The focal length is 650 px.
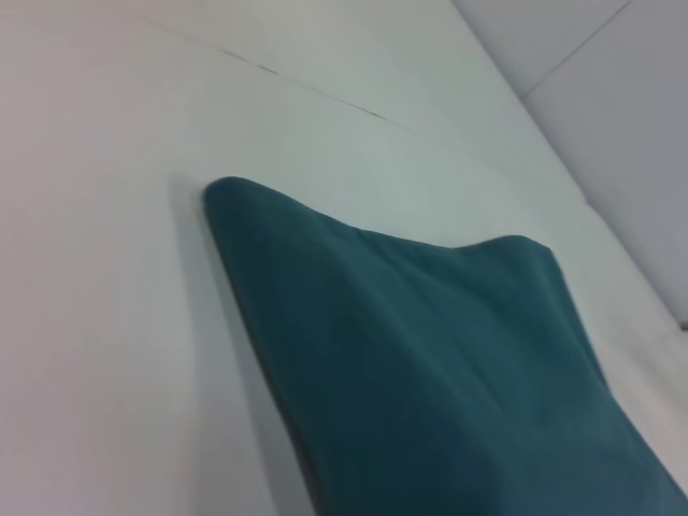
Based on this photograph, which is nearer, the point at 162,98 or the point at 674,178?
the point at 162,98

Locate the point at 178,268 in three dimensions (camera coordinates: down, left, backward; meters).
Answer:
(0.002, 0.062, -0.258)

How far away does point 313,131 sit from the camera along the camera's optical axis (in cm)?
41.6

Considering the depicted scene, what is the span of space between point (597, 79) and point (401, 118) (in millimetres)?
444

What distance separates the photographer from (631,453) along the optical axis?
400 mm

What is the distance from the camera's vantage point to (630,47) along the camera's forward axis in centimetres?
83.4

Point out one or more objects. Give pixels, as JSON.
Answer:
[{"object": "shirt", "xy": [429, 366]}]

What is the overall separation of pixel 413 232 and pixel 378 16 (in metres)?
0.35

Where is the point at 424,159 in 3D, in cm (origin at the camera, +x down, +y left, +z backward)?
(-8.3, -7.0, -52.4)

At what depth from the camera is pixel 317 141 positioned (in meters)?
0.41

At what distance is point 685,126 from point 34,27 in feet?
2.42

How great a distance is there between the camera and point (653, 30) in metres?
0.82

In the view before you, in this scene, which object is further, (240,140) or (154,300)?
(240,140)

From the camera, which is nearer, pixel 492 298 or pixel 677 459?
pixel 492 298

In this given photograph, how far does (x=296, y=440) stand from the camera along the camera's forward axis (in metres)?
0.25

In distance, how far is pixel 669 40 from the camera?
2.635 feet

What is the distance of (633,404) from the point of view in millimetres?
512

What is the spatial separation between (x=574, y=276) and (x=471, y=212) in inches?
5.94
